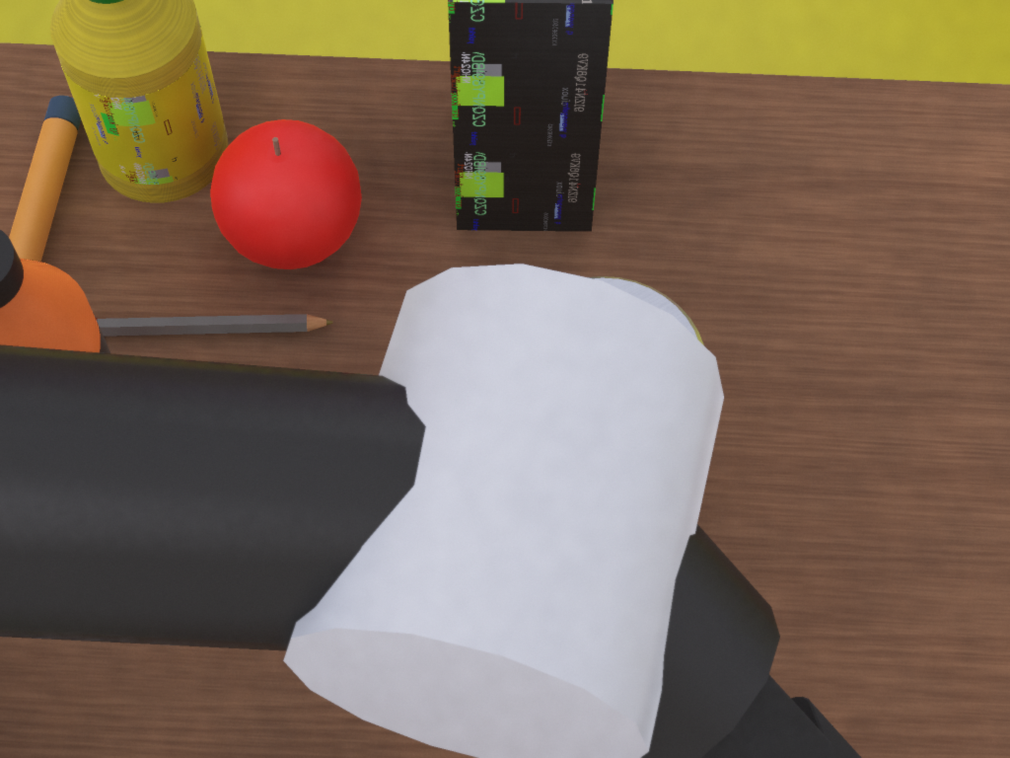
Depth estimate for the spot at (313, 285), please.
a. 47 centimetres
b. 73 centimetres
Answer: b. 73 centimetres
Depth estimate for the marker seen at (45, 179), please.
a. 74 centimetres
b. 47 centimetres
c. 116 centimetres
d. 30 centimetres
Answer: a. 74 centimetres
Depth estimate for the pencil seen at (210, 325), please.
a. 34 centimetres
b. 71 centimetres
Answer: b. 71 centimetres
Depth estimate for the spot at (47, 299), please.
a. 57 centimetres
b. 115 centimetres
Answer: a. 57 centimetres
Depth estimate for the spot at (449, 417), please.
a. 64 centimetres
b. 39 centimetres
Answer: b. 39 centimetres
